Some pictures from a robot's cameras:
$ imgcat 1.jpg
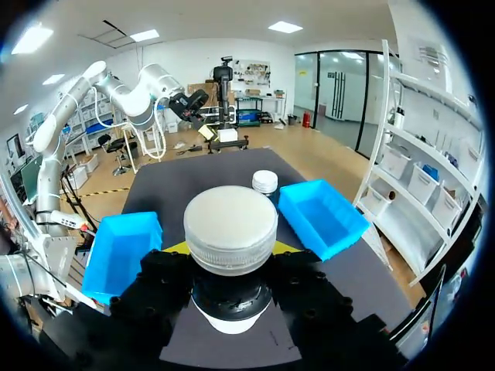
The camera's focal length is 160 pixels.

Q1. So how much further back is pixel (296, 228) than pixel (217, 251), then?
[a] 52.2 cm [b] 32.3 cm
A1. [b]

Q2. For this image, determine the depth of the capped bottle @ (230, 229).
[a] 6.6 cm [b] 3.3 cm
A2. [a]

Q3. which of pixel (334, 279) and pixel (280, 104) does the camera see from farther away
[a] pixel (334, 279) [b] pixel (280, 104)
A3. [b]

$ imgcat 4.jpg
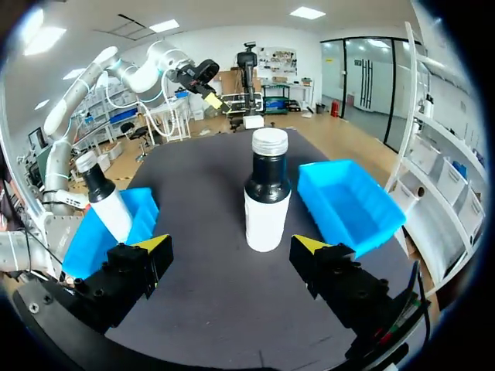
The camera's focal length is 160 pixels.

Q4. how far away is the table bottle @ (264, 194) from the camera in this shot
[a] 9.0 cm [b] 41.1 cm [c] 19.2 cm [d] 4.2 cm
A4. [c]

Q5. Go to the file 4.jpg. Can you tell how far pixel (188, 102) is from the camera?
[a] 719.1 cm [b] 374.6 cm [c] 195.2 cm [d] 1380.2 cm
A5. [b]

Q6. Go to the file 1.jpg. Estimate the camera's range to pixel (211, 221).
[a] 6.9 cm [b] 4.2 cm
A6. [a]

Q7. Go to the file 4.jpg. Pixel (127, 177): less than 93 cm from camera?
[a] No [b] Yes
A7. [a]

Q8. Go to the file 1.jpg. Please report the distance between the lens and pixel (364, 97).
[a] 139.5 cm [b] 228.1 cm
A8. [b]

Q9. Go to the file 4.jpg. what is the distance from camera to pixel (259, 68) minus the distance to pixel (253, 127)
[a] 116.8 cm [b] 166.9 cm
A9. [a]

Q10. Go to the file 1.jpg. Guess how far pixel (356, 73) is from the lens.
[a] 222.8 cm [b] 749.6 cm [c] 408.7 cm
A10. [a]

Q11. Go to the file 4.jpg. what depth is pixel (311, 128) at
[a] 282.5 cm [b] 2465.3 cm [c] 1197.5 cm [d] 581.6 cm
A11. [a]

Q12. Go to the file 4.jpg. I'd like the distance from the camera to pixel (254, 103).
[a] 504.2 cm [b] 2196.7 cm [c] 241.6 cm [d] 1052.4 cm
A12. [c]

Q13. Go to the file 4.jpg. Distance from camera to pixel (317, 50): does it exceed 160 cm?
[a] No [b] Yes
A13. [b]

